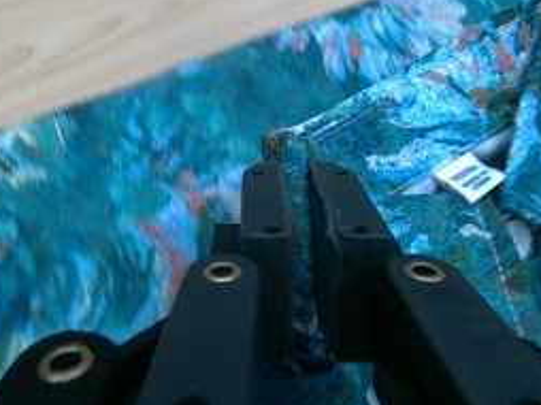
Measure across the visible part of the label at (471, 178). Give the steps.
Real size ≈ 1.4 cm
Edges: (450, 163), (490, 191)
Size in the image = √((490 − 450)² + (191 − 163)²) = 49 px
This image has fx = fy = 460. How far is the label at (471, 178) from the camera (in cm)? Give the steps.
Depth = focal length × real size ÷ size in the image = 460 × 1.4 ÷ 49 = 13.1 cm
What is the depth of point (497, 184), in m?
0.126
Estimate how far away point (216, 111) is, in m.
0.199
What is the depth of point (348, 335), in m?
0.080
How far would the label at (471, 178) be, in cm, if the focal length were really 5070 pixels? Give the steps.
Depth = focal length × real size ÷ size in the image = 5070 × 1.4 ÷ 49 = 144.9 cm
